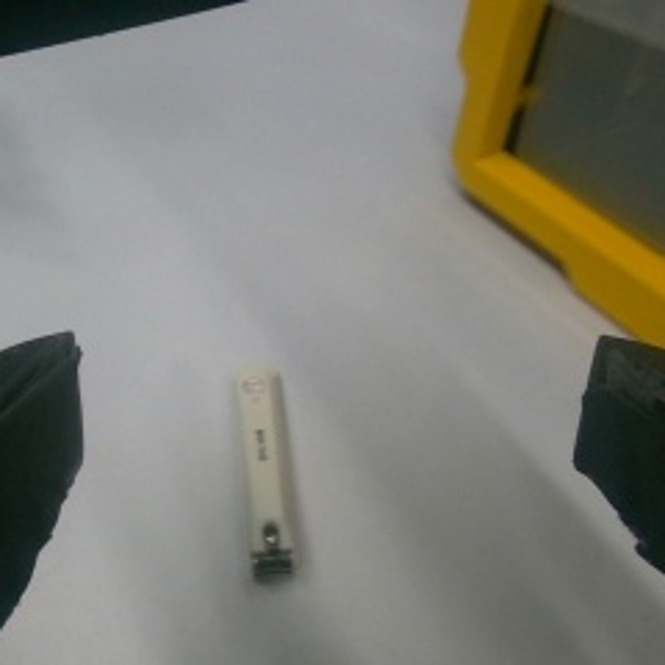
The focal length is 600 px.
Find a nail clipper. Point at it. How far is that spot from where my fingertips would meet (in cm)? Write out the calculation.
Where the fingertips would meet: at (315, 367), depth ≈ 11.2 cm
Nail clipper: at (261, 472), depth ≈ 17.4 cm
Ahead = object depth - fingertip depth = 17.4 - 11.2 = 6.2 cm
Right of the fingertips ≈ -1.1 cm
Down from the fingertips ≈ 3.4 cm
Total distance = sqrt(ahead^2 + right^2 + down^2) = sqrt(6.2^2 + (-1.1)^2 + 3.4^2) = 7.2 cm
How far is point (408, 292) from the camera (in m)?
0.24
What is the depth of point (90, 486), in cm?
18.5
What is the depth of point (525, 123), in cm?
24.2
